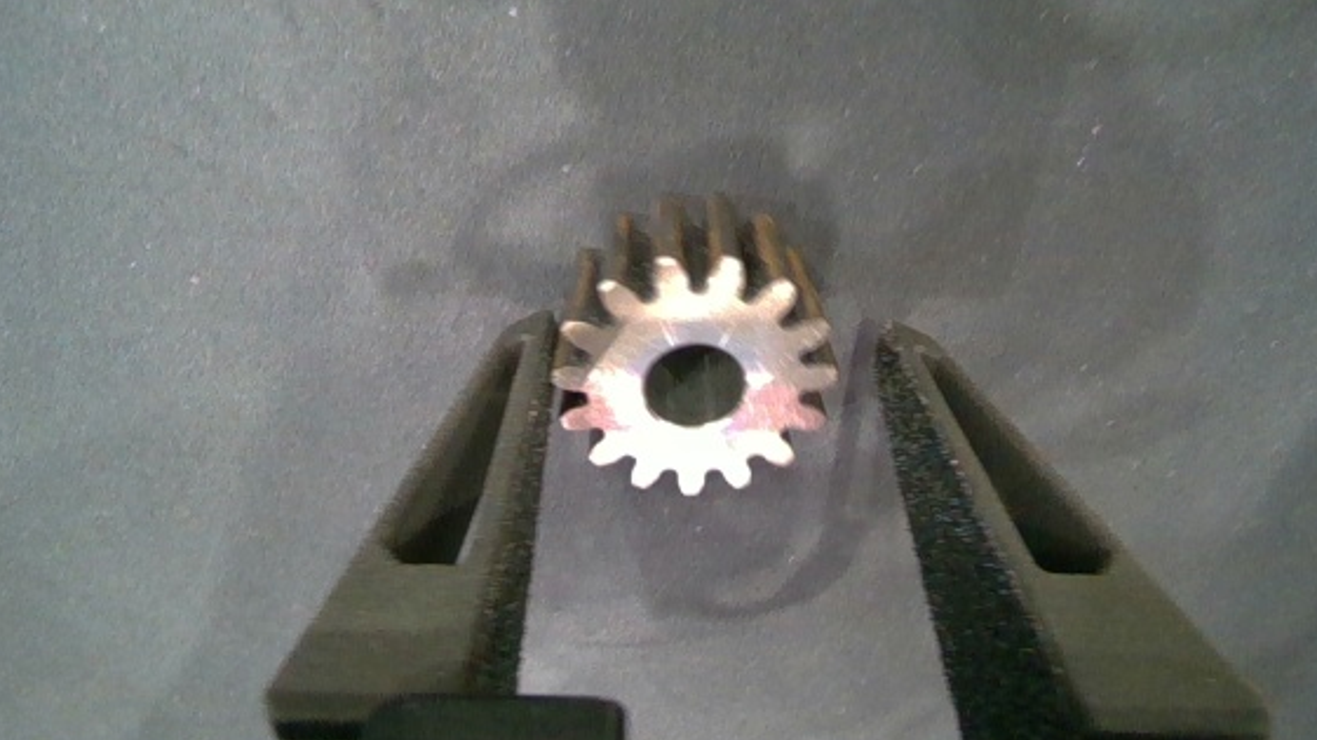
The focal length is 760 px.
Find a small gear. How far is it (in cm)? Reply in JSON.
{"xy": [696, 372], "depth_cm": 12.0}
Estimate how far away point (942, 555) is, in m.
0.095
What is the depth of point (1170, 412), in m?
0.147
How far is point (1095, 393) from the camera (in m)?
0.144
